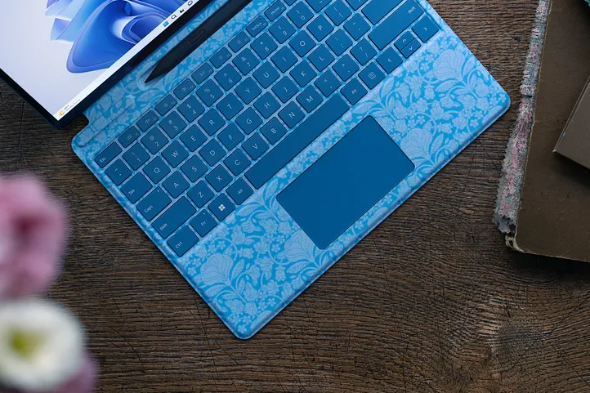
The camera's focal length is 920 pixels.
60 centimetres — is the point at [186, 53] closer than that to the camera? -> no
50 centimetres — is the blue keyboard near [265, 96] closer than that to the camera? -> no
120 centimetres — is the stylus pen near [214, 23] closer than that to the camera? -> yes
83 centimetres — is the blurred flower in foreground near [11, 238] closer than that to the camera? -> yes
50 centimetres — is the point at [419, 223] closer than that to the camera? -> no
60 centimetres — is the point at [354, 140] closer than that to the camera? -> no
